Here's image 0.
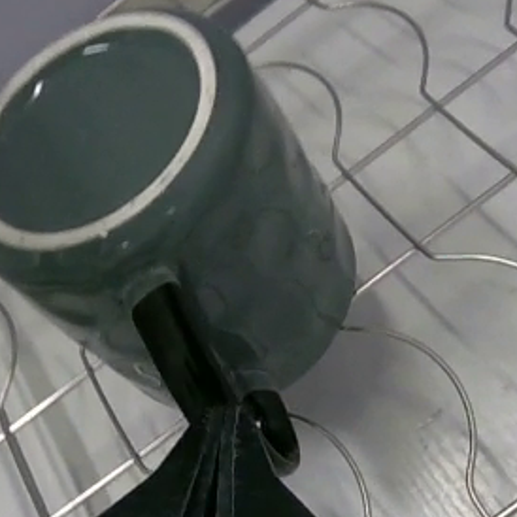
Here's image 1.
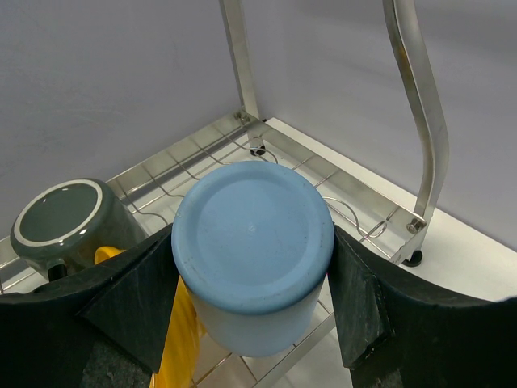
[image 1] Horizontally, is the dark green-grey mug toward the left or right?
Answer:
left
